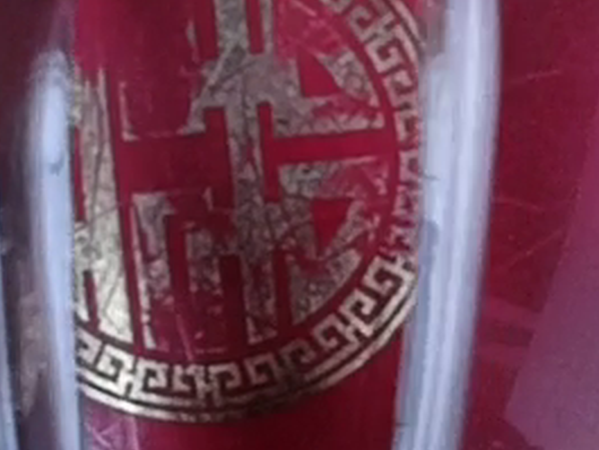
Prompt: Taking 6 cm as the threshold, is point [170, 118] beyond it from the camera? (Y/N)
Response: Y.

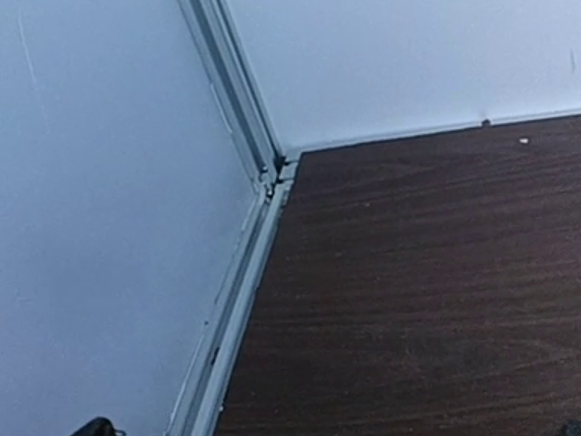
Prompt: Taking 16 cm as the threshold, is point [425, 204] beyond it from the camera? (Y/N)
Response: Y.

